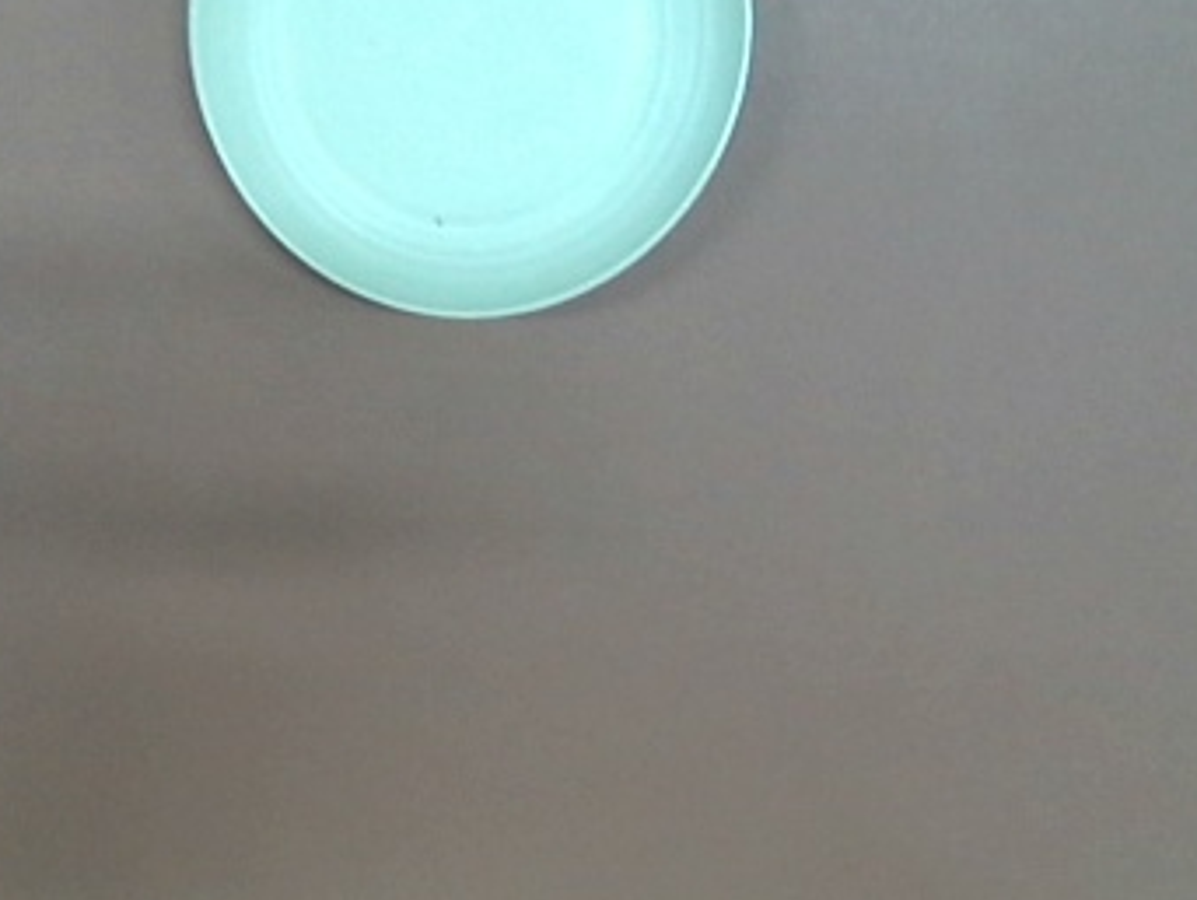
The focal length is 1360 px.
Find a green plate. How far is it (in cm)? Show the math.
Position in the image: (470, 12)
Endpoints: (190, 19), (750, 19)
Size in pixels = 750 - 190 = 560 px
Real size ≈ 22.8 cm
Distance = focal length * real size / size in pixels = 1360 * 22.8 / 560 = 55.4 cm
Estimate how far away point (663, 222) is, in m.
0.567
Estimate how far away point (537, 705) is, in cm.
66.2
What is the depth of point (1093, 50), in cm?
55.0
